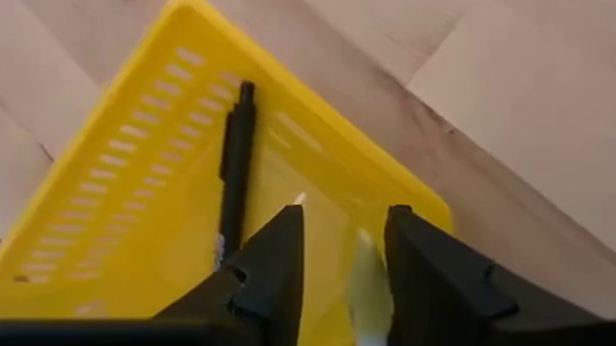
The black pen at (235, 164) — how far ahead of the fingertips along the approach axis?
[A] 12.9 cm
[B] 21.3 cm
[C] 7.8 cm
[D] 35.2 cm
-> [C] 7.8 cm
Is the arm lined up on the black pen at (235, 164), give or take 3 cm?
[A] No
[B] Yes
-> [A] No
